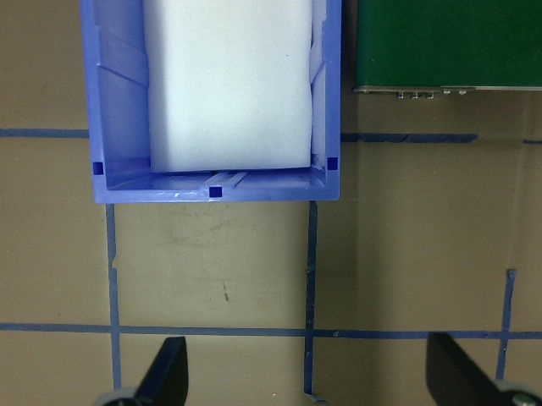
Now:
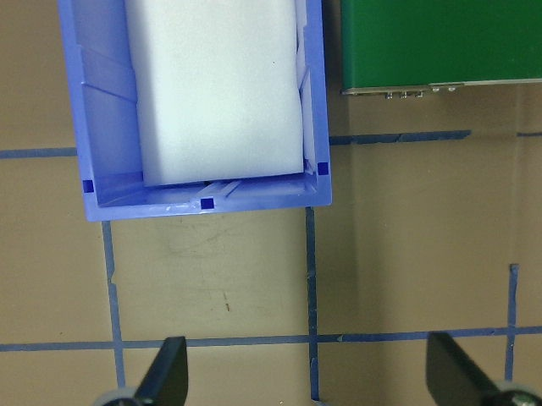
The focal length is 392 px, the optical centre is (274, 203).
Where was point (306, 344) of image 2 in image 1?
[302, 338]
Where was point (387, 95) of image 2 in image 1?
[398, 94]
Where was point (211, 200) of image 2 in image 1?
[219, 188]
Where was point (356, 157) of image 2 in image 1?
[363, 155]
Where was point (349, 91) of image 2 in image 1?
[361, 89]
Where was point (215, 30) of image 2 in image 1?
[230, 20]
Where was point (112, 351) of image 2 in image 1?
[109, 335]
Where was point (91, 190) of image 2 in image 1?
[101, 172]
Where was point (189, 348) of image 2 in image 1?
[187, 337]
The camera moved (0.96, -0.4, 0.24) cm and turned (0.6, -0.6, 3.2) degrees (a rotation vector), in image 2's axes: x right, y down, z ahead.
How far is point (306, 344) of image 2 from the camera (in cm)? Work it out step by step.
In image 1: (302, 338)
Lens distortion: small
With the camera's turn undone = (302, 338) rotated by (-0.6, 0.6, -3.2) degrees = (314, 341)
Shift in x = 314 - 306 = 8 px, too small to triangulate
Depth by eye ≈ 48.5 cm
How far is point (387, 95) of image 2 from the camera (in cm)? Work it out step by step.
In image 1: (398, 94)
Lens distortion: small
With the camera's turn undone = (398, 94) rotated by (-0.6, 0.6, -3.2) degrees = (396, 91)
Shift in x = 396 - 387 = 9 px, too small to triangulate
Depth by eye ≈ 38.6 cm
